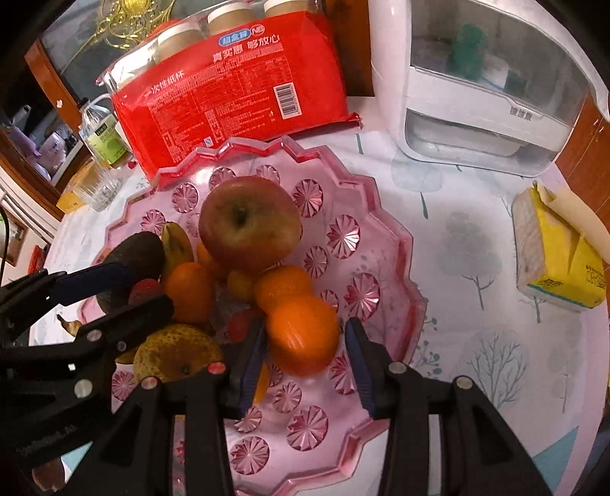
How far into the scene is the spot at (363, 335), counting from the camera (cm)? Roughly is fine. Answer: 10 centimeters.
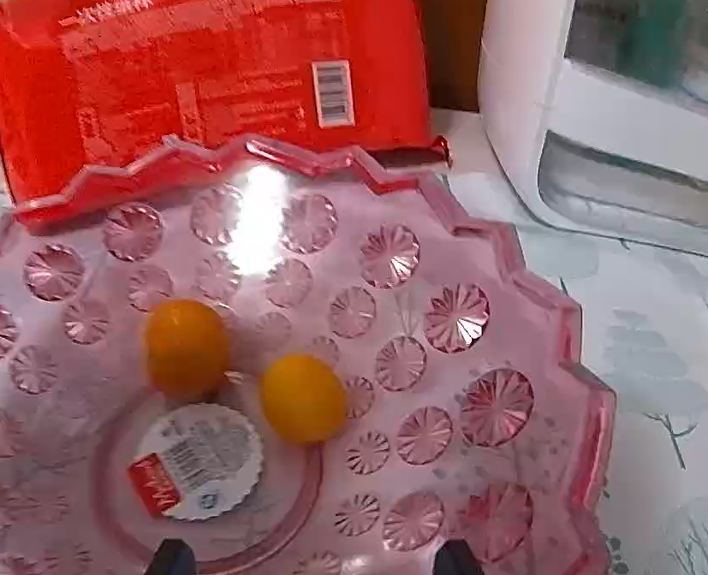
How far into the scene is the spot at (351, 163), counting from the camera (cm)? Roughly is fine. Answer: 24 centimeters.
